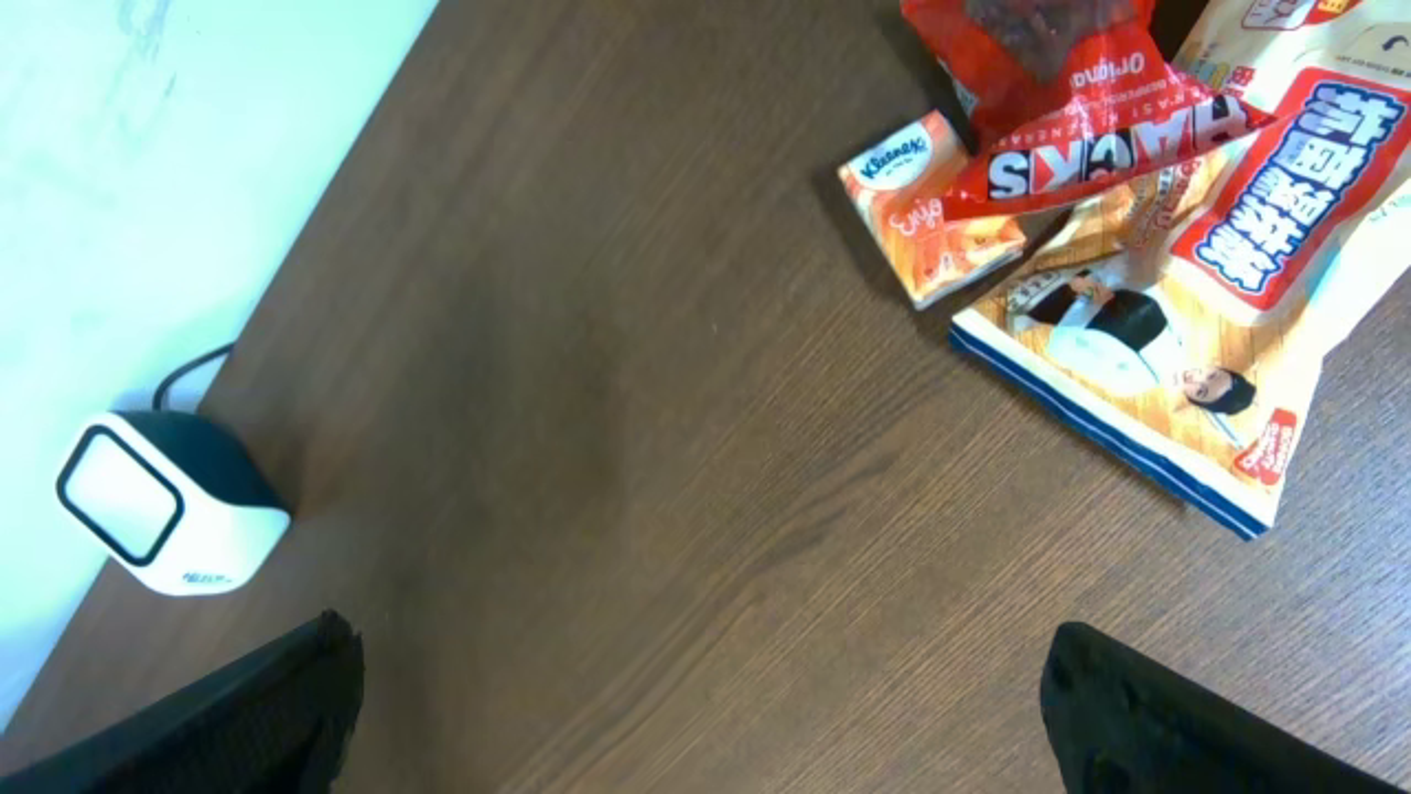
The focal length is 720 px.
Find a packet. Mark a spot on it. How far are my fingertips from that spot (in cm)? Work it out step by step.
Where the fingertips would meet: pixel (697, 658), depth: about 9.5 cm
Packet: pixel (938, 252), depth: about 31.4 cm
Ahead = object depth - fingertip depth = 31.4 - 9.5 = 21.9 cm
Right of the fingertips: about 10.5 cm
Down from the fingertips: about -9.7 cm
Straight-line distance = sqrt(ahead^2 + right^2 + down^2) = sqrt(21.9^2 + 10.5^2 + (-9.7)^2) = 26.2 cm
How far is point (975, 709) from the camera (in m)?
0.325
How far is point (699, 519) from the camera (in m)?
0.384
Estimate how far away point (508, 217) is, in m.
0.448
